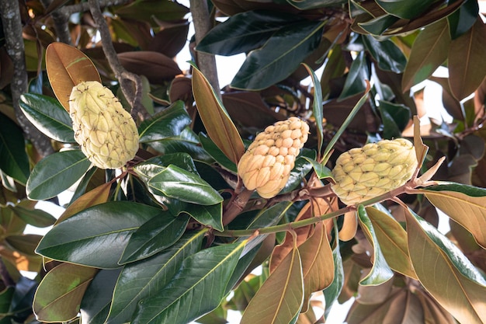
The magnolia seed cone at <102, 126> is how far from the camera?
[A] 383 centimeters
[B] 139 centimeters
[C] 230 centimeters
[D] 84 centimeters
D
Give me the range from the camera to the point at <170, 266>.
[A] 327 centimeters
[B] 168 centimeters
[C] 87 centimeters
C
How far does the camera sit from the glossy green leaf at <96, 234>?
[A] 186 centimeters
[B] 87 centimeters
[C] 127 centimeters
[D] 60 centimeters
B
